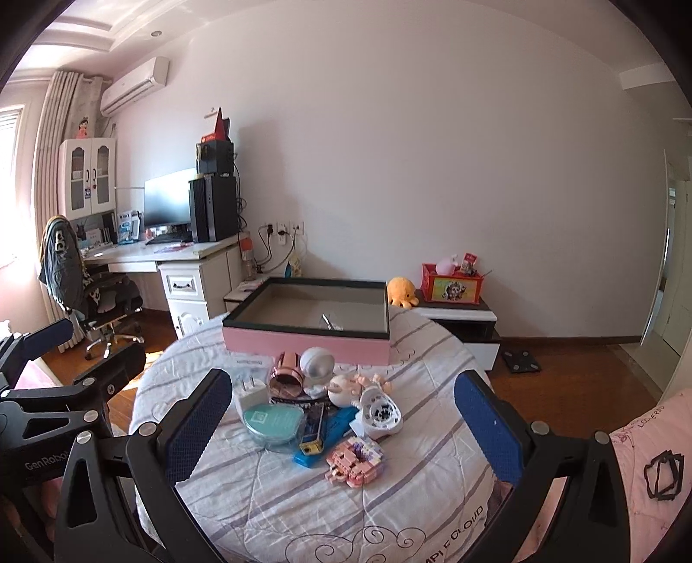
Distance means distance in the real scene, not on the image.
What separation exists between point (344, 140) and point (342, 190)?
31.2 centimetres

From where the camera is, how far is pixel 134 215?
5.511 feet

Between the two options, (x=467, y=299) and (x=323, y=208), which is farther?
(x=323, y=208)

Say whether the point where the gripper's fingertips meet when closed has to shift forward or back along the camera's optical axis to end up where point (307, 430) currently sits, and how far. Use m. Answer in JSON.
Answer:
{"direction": "forward", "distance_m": 0.132}

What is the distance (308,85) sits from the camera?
1.26 meters

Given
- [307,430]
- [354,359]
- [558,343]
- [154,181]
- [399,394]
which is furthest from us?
[558,343]

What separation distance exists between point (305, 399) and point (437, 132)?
157.5cm

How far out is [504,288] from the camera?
1554 millimetres

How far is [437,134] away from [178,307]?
177.5cm

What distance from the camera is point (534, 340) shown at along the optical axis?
164.2cm

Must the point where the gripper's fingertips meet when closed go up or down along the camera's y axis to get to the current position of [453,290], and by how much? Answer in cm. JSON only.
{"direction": "up", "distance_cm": 7.2}

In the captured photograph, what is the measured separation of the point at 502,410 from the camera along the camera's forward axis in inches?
2.92

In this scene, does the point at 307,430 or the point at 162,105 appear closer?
the point at 307,430

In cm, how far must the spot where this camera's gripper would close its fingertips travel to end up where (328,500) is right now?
17.2

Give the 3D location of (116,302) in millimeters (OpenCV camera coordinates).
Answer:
(-1570, 37, 1374)

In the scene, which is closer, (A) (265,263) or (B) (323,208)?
(B) (323,208)

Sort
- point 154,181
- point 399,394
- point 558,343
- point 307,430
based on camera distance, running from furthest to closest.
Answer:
point 558,343, point 154,181, point 399,394, point 307,430

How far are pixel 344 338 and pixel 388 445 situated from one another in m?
0.18

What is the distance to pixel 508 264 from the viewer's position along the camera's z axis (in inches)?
58.77

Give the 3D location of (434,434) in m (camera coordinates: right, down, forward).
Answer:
(0.112, 0.164, 0.274)

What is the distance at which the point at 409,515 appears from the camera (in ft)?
0.59

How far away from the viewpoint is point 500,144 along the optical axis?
1.23 metres

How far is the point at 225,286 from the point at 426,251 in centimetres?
119.5

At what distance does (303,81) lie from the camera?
4.090 ft

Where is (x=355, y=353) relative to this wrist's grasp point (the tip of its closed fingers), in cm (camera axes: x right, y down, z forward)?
(2.1, 5.1, 28.0)

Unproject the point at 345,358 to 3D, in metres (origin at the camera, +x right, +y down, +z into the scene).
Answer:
(0.007, 0.098, 0.414)

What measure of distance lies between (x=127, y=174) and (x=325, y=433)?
2.57m
